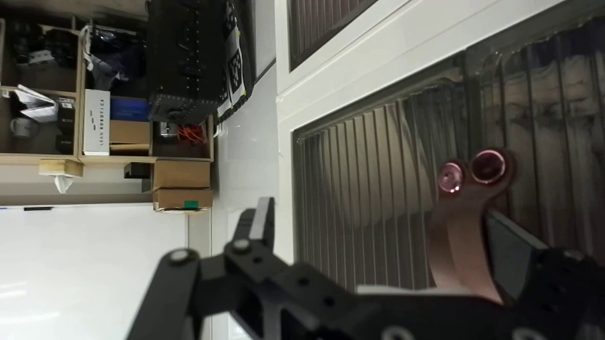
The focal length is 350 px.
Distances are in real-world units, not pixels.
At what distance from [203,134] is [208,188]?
35.1 centimetres

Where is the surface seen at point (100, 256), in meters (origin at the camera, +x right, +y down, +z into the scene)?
(-1.246, 0.533, 2.136)

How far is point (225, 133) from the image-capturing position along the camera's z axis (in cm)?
208.9

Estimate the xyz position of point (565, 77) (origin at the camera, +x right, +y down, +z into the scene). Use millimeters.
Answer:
(109, -39, 144)

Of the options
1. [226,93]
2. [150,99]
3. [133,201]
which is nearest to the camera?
[150,99]

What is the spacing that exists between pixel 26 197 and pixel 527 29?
2.472 meters

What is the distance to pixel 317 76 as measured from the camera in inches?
11.18

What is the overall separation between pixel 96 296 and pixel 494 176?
2.497m

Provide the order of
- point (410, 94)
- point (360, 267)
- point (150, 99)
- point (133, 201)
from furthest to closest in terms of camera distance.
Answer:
point (133, 201), point (150, 99), point (360, 267), point (410, 94)

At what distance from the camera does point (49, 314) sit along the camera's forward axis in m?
2.009

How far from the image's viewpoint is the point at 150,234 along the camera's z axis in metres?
2.271

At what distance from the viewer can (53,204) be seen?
6.644 feet

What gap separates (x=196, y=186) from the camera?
2.118 meters

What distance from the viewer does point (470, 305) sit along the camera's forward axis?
9.2cm

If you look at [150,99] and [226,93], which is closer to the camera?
[150,99]

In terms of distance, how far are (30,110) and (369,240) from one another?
2.287 metres

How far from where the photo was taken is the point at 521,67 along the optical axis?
158mm

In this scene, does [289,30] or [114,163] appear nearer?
[289,30]

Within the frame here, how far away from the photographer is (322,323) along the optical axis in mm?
80

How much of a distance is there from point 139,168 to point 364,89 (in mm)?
2140

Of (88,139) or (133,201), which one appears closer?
(88,139)

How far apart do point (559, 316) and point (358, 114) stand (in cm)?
18.3

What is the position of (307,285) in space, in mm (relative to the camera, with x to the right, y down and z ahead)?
(1, 30, 91)
